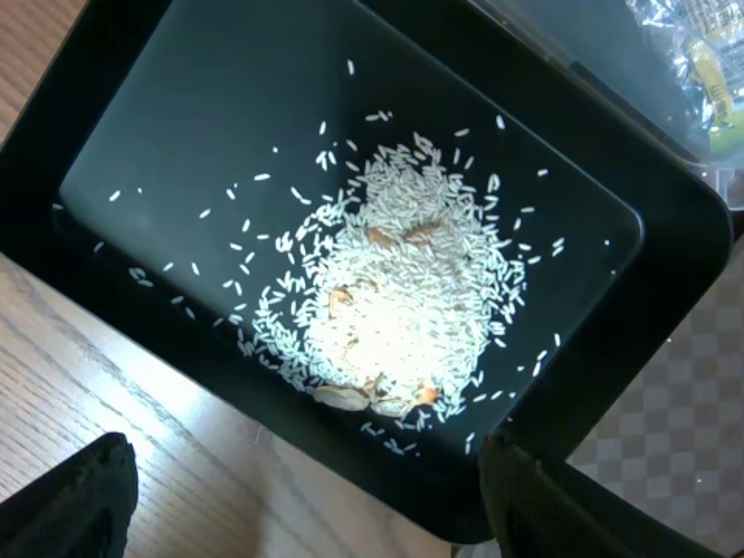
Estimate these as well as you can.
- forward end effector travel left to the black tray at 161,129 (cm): 17.3
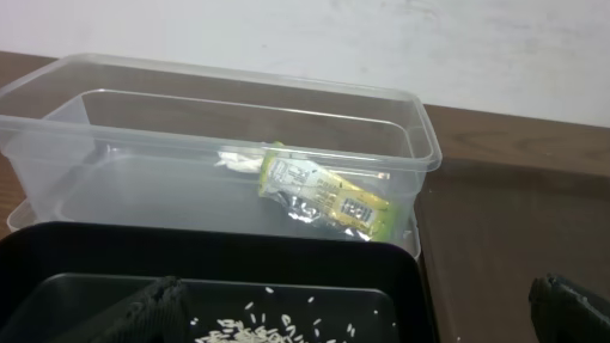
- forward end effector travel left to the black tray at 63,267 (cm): 13.8
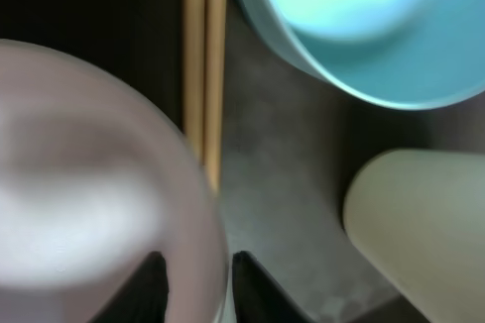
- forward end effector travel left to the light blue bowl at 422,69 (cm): 5.0
